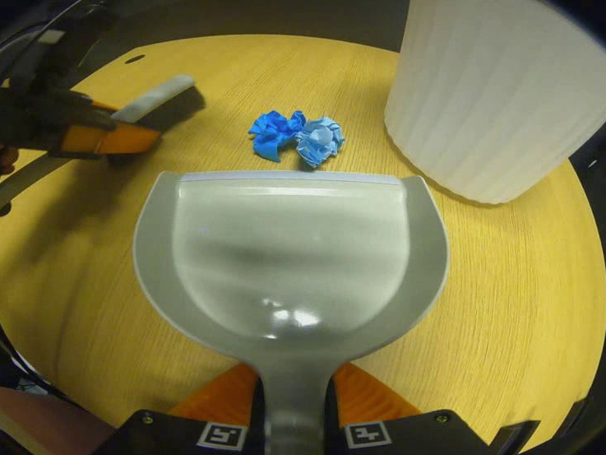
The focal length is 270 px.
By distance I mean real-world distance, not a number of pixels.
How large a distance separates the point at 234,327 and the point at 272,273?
4.6 cm

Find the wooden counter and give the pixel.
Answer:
(521, 303)

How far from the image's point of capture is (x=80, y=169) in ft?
0.715

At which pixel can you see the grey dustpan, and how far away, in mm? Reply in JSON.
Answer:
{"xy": [291, 253], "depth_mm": 170}

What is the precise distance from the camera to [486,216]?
0.654 feet

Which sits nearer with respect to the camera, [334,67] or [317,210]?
[317,210]

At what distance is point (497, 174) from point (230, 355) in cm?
23.1

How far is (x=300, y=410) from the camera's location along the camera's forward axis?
3.44 inches

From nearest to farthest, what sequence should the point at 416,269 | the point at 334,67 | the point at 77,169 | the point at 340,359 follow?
the point at 340,359, the point at 416,269, the point at 77,169, the point at 334,67

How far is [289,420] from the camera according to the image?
8.2cm

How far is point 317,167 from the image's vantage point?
0.716 feet

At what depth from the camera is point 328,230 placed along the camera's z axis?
178 millimetres

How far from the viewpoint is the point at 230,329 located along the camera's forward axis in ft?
0.470

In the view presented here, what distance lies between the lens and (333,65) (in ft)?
1.057

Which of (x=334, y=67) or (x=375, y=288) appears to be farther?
(x=334, y=67)

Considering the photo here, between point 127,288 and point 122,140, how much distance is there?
0.142 m

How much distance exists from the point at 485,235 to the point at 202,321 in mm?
231

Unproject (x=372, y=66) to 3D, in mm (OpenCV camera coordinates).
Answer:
(112, -291, 332)

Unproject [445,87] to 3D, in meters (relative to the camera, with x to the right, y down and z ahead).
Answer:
(0.100, -0.112, 0.139)
